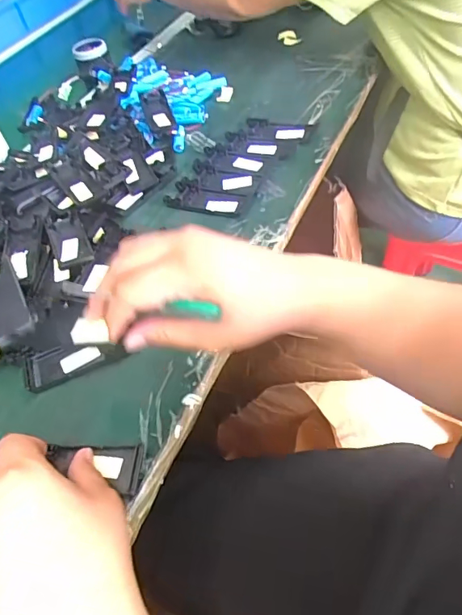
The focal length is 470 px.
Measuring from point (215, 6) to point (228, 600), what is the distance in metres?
0.736

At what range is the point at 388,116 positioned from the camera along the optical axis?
2.472 ft

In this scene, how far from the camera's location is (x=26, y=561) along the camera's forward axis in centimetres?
25.3

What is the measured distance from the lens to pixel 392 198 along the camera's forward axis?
2.683 ft

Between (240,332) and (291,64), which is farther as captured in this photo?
(291,64)

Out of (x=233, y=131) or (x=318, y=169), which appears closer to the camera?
(x=318, y=169)

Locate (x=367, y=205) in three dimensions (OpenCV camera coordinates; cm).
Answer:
(26.3, -19.6, 90.9)

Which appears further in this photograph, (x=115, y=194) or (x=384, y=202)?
(x=384, y=202)

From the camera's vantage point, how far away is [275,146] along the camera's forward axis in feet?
1.979

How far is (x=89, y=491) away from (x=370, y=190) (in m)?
0.739

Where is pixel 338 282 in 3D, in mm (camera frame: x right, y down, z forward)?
(79, -18, 350)

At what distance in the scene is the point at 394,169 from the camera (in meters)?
0.787

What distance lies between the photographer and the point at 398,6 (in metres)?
0.592

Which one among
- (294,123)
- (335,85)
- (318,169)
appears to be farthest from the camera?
(335,85)

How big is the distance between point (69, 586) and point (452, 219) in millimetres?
760

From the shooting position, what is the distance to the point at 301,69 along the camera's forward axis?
0.768 meters

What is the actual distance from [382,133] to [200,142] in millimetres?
313

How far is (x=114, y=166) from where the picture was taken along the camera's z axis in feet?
1.886

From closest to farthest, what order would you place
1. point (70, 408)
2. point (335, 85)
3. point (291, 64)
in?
point (70, 408)
point (335, 85)
point (291, 64)

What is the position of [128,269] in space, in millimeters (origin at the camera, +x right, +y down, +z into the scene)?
(-69, -25, 317)

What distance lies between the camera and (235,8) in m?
0.655

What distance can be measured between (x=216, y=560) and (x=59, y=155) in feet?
1.655

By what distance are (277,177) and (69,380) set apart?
33.1 centimetres
